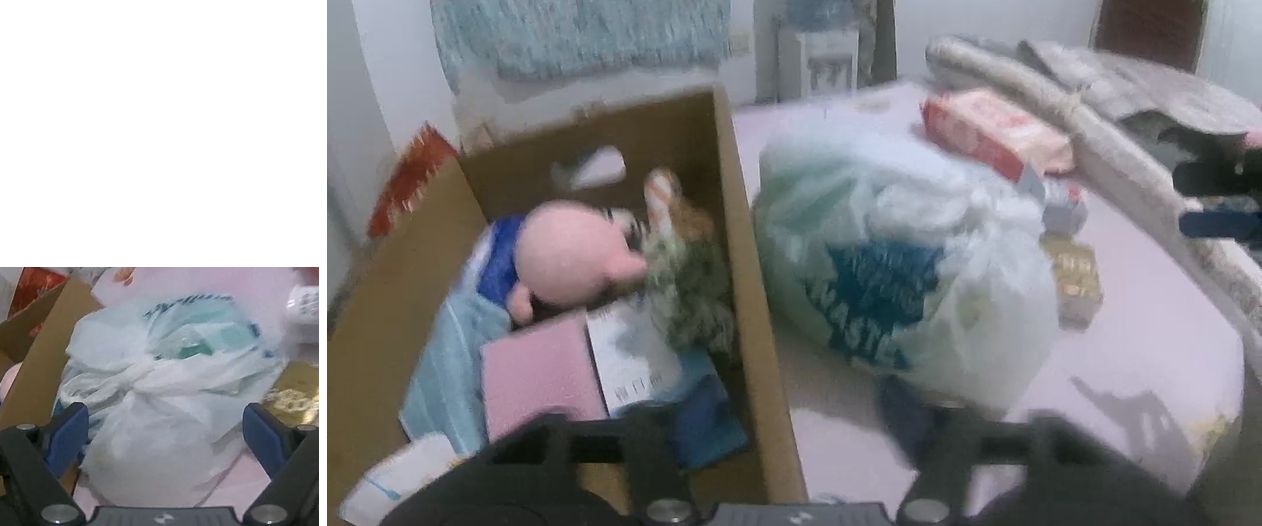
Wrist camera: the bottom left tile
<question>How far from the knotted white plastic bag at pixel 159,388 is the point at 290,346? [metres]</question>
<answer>That's roughly 0.139 m.</answer>
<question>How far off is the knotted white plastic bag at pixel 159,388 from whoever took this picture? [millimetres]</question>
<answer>296 mm or so.</answer>
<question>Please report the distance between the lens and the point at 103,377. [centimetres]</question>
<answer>Estimated at 32.6 cm.</answer>
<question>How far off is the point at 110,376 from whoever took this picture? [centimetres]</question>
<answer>The camera is 32.4 cm from the point at 110,376.</answer>
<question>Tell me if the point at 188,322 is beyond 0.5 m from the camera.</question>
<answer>no</answer>
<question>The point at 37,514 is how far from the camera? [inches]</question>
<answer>That's 2.4 in.</answer>
